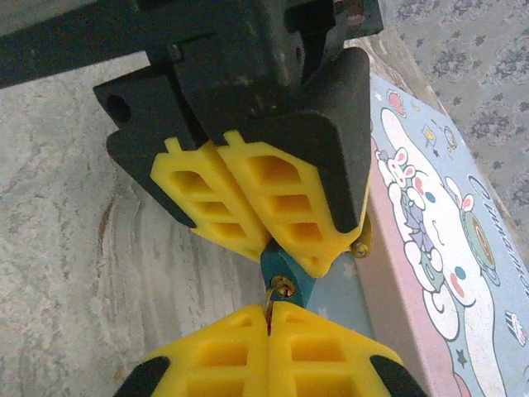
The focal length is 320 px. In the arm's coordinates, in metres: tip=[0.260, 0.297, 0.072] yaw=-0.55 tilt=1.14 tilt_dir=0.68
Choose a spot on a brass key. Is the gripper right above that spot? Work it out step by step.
Brass key: at (269, 306)
Where the gripper would land: (190, 348)
Gap right in the image ~ -0.004 m
Gap up in the image ~ 0.002 m
Image right, in the arm's axes = (cos(yaw), sin(yaw)) = (cos(-0.55), sin(-0.55)) = (0.853, -0.523)
Image up, in the arm's axes = (-sin(yaw), cos(yaw)) = (0.523, 0.853)
Move = gap right * image right + gap up * image up = -0.004 * (0.853, -0.523) + 0.002 * (0.523, 0.853) = (-0.002, 0.004) m
New position = tip + move = (0.260, 0.297) + (-0.002, 0.004) = (0.258, 0.301) m
Distance to move = sqrt((-0.002)**2 + 0.004**2) = 0.004 m
Lined up (within 0.02 m)? 0.004 < 0.02, so yes
